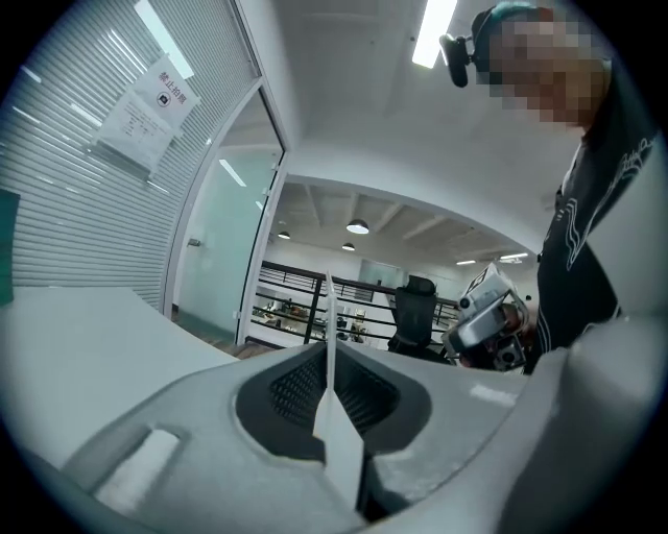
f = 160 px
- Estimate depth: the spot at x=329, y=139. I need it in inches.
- Approximately 75.1 inches.
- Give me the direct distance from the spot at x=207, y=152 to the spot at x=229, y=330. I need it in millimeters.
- Approximately 1690 millimeters.
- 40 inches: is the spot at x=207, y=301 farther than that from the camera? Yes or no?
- Yes.
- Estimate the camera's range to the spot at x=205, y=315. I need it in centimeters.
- Approximately 150.8 centimeters.
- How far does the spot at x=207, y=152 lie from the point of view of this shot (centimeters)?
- Approximately 66.1 centimeters.
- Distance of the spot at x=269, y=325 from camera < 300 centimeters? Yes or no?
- Yes.
